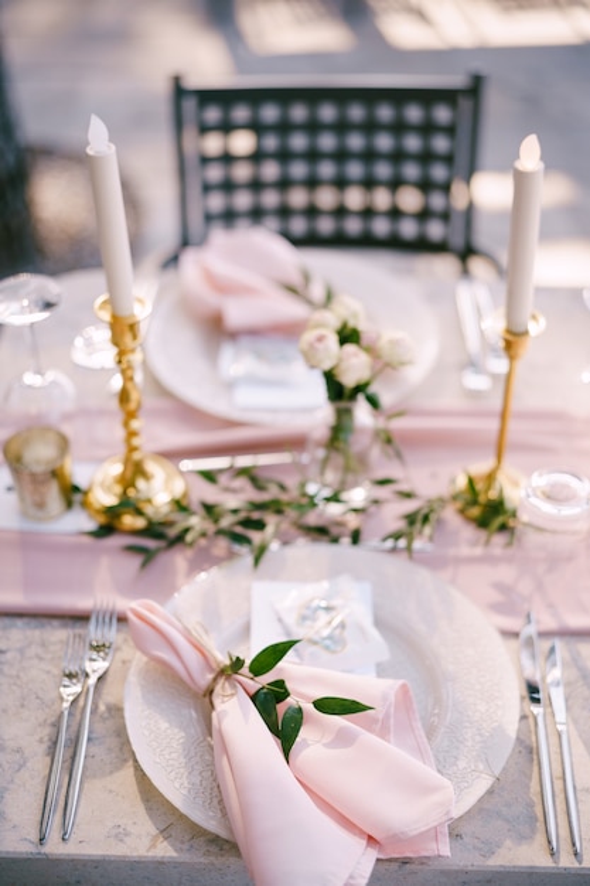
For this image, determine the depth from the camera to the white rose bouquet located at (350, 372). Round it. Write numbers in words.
One hundred forty-three centimetres.
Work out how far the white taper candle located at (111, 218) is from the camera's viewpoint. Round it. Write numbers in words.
One hundred thirty-eight centimetres.
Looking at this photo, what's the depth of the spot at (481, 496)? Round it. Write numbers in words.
One hundred fifty-two centimetres.
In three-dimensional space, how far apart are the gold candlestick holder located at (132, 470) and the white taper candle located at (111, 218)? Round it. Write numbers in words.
Twenty-six centimetres.
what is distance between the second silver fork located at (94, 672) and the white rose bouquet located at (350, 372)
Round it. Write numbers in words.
Thirty-five centimetres.
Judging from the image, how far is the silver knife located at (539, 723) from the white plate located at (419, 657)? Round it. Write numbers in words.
Twelve centimetres.
